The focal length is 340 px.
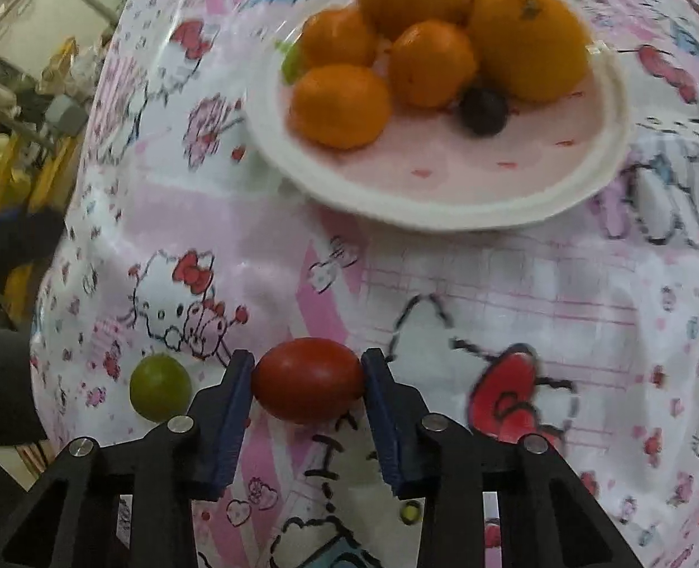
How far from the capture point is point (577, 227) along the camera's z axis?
0.380ft

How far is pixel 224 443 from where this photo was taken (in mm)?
74

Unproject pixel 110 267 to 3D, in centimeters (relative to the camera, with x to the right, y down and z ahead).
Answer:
(-13.8, -0.9, 16.6)

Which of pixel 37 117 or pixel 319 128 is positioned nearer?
pixel 319 128

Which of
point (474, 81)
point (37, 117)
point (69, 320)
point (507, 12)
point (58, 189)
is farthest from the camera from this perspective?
point (37, 117)

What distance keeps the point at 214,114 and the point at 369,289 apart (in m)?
0.144

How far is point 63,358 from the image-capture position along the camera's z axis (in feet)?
0.528

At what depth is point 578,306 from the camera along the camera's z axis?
0.110 meters

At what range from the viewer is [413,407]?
0.291 ft

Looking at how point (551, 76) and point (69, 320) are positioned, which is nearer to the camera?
point (551, 76)

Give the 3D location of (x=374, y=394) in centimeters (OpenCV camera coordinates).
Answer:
(0.8, 3.3, 9.8)

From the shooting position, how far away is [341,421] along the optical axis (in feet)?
0.425

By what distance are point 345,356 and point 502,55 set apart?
0.142m

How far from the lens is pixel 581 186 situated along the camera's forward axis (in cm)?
10.0

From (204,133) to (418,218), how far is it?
146 millimetres

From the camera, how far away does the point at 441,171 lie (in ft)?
0.462

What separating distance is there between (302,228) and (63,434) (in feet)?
0.662

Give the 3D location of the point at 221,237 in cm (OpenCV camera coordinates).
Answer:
(-6.4, -2.3, 16.4)

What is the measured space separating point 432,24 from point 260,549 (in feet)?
0.783

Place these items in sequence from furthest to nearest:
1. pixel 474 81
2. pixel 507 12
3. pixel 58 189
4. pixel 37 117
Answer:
pixel 37 117 → pixel 58 189 → pixel 474 81 → pixel 507 12

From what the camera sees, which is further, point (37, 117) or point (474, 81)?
point (37, 117)

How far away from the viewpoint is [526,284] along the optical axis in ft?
0.394

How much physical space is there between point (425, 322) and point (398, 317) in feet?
0.036
